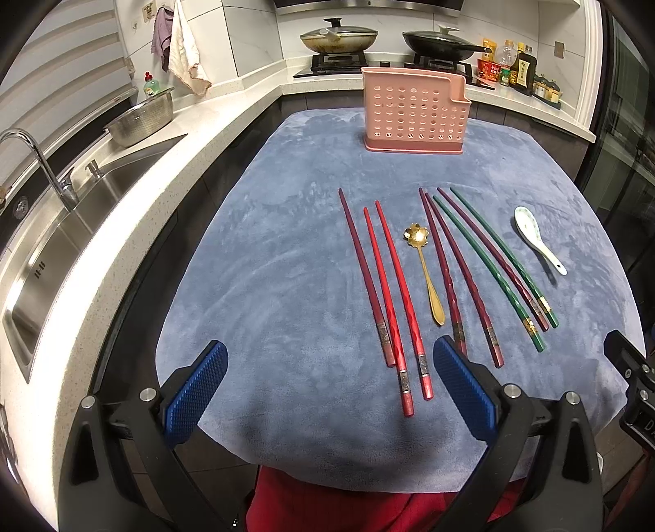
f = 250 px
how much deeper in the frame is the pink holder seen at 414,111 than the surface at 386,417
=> about 6 in
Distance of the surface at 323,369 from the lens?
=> about 8 in
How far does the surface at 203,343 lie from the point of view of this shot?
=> about 9 in
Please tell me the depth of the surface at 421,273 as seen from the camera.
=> about 10 in
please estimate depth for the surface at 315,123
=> about 20 in
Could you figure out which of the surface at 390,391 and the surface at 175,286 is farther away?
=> the surface at 175,286
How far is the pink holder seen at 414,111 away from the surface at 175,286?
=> about 18 in
